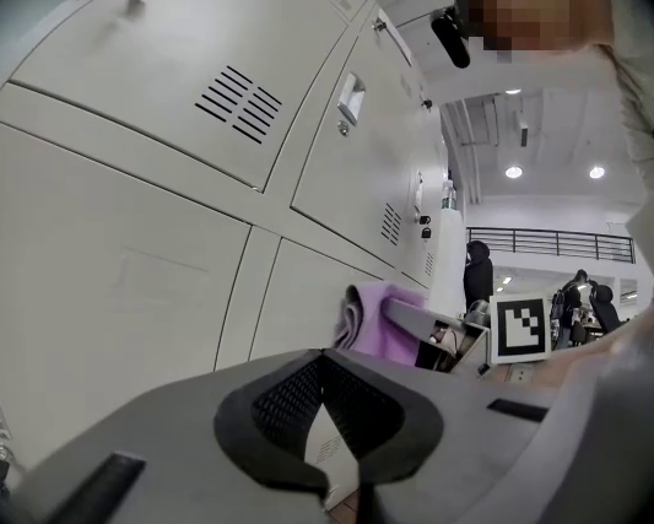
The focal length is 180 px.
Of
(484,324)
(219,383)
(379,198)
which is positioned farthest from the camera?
(379,198)

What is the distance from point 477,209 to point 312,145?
280.00 inches

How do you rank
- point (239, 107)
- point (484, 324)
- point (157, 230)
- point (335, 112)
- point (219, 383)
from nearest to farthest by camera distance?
1. point (219, 383)
2. point (157, 230)
3. point (239, 107)
4. point (484, 324)
5. point (335, 112)

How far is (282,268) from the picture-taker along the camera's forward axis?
17.6 cm

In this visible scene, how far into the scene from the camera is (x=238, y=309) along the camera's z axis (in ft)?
0.485

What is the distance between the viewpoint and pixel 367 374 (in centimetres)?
7.5

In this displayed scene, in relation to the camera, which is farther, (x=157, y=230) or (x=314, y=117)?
(x=314, y=117)

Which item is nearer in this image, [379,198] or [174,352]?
[174,352]

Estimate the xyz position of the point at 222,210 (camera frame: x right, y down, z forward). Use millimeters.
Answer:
(-82, -40, 131)

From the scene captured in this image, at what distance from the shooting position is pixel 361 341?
0.767 feet

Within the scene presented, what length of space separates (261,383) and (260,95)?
22.5 cm

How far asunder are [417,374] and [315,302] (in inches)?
5.91

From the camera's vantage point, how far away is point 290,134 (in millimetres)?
164

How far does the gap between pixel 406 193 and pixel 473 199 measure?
22.705 feet

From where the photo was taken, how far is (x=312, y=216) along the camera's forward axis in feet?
0.644

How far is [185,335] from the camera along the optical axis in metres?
0.117

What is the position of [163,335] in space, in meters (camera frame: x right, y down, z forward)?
(-0.120, 0.056, 0.105)

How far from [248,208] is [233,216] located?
15mm

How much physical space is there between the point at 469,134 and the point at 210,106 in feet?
18.762

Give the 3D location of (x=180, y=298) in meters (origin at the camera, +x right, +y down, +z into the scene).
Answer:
(-0.107, 0.028, 0.114)

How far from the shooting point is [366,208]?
0.878 feet

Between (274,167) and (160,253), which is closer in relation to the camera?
(160,253)

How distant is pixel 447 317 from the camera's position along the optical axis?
17.7cm
